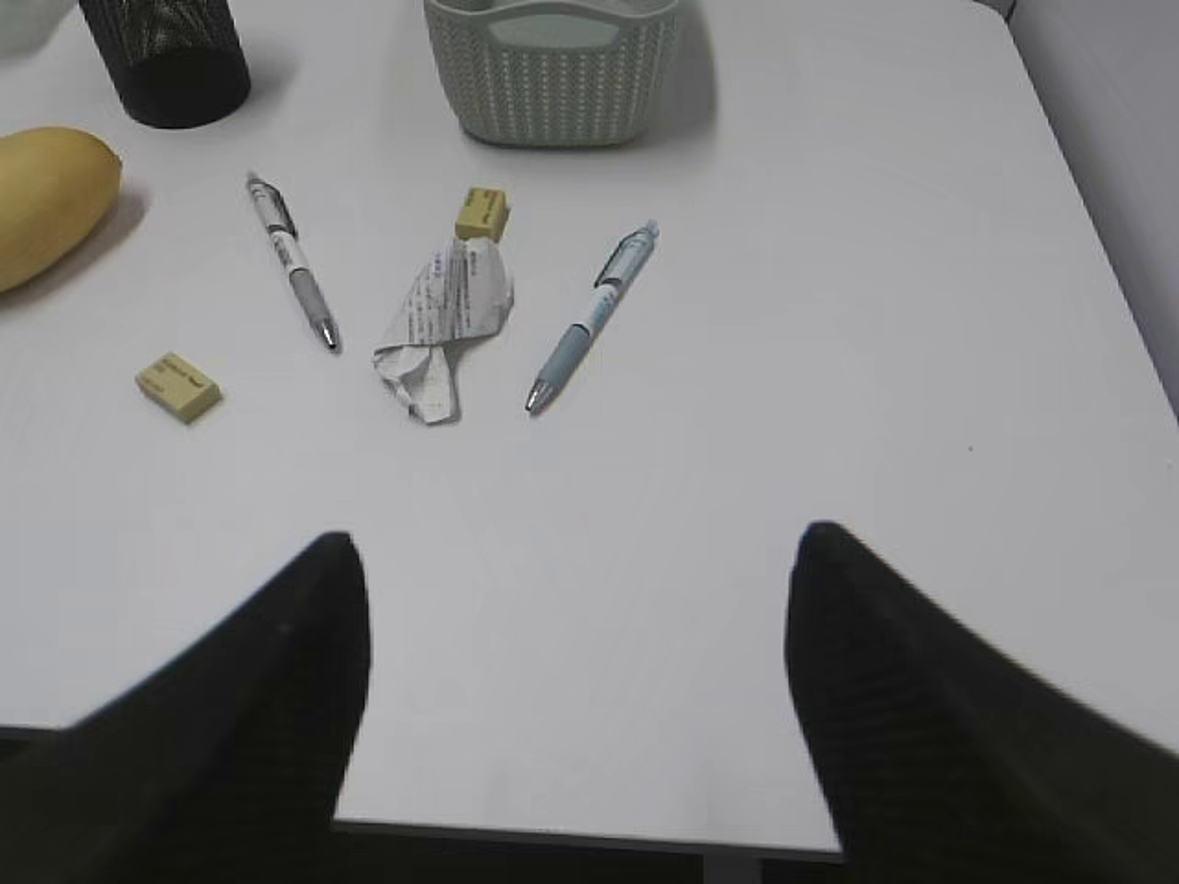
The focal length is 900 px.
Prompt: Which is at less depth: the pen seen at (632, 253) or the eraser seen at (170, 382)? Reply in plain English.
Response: The eraser is in front.

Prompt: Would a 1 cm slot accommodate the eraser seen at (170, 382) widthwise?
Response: no

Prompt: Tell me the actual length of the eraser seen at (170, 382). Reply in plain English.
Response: Estimated 3.3 cm.

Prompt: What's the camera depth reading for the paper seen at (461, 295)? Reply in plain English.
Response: Estimated at 43.1 cm.

